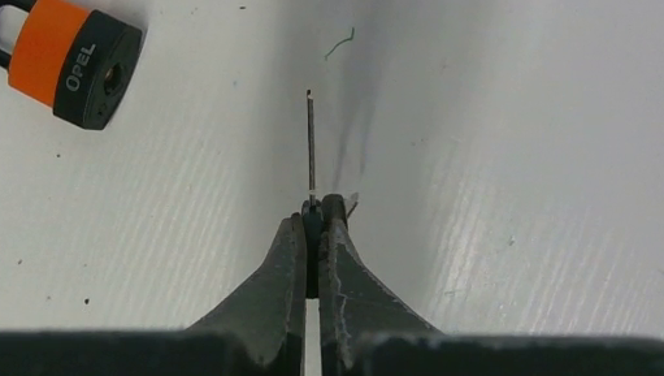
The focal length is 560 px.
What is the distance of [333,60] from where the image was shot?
229 mm

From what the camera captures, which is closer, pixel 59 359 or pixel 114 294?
pixel 59 359

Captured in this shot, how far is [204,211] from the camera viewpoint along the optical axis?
23.9 centimetres

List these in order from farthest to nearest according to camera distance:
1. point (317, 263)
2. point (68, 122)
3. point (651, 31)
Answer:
point (68, 122), point (651, 31), point (317, 263)

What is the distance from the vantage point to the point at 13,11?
0.238m

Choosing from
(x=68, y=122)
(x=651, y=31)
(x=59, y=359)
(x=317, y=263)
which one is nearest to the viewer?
(x=59, y=359)

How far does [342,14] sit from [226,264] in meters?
0.115

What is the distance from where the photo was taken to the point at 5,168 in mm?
245

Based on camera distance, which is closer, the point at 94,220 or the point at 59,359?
the point at 59,359

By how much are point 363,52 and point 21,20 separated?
5.89 inches

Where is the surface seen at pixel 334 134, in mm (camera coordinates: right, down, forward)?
(1, -22, 232)

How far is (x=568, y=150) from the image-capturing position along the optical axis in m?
0.224

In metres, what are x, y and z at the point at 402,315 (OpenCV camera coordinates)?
(0.011, 0.019, 0.085)

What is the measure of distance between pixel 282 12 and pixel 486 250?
12.8 cm

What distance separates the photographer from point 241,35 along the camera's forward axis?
23.1cm

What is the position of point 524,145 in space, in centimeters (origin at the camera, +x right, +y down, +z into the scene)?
(7.7, -1.7, 22.5)

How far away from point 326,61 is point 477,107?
0.064m

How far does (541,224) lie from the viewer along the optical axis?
22.8cm

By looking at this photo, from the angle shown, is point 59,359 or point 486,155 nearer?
point 59,359

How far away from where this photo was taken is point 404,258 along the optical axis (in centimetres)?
23.4

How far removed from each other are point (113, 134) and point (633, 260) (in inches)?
8.68

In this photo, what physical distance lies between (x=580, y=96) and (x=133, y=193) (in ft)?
0.620

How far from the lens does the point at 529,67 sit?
0.222m
